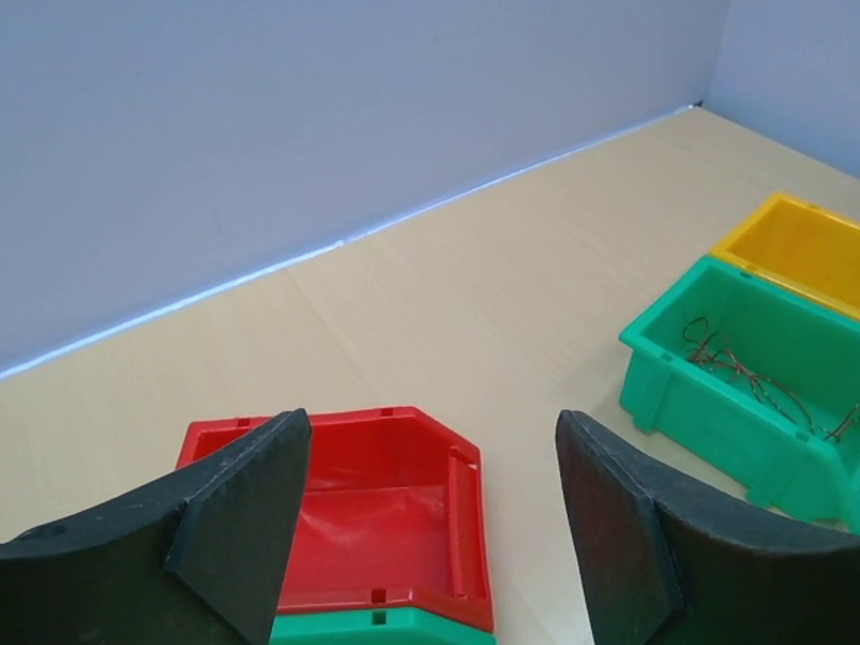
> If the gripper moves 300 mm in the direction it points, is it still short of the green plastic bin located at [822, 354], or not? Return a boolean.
False
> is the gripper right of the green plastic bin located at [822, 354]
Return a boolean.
False
